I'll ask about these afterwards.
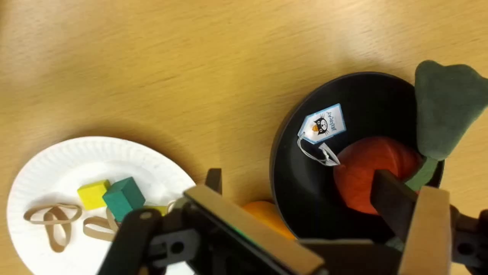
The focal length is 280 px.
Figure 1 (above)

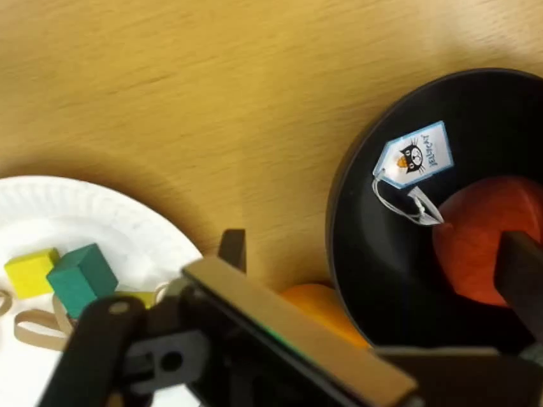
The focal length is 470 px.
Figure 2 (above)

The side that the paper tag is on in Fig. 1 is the right.
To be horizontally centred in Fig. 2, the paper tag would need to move left.
